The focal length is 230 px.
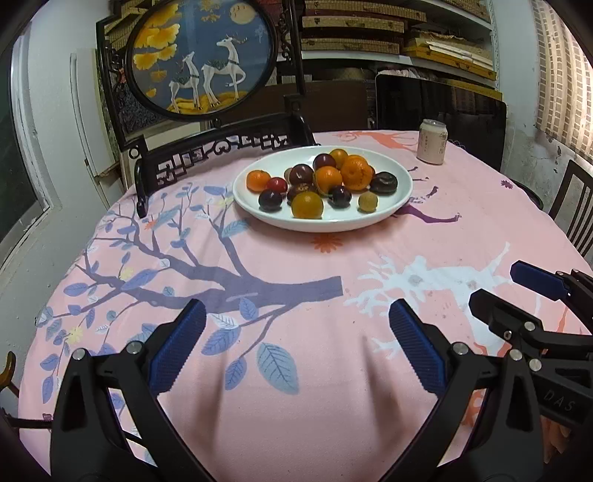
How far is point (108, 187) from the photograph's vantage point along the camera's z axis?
1.02 m

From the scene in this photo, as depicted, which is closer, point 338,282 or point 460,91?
point 338,282

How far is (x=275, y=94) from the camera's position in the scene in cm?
99.8

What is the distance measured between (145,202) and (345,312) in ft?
1.29

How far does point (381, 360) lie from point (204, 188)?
0.37m

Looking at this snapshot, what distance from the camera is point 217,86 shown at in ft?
1.16

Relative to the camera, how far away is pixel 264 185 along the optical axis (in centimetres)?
32.8

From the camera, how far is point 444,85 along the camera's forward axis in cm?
88.3

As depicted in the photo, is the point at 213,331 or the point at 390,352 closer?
the point at 390,352

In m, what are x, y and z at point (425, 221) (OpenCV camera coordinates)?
(0.169, -0.018, 0.265)

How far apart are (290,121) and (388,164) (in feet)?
0.81

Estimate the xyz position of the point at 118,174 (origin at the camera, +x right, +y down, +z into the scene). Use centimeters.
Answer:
(-115.6, -39.6, 110.7)

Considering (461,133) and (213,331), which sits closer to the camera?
(213,331)

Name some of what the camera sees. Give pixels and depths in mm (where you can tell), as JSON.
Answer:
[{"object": "yellow-orange fruit", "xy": [307, 205], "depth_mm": 250}, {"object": "white oval plate", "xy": [397, 200]}]

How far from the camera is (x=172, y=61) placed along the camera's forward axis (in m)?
0.28

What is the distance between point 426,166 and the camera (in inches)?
15.53

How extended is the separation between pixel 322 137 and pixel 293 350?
20.96 inches

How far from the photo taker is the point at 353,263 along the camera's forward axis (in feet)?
0.73
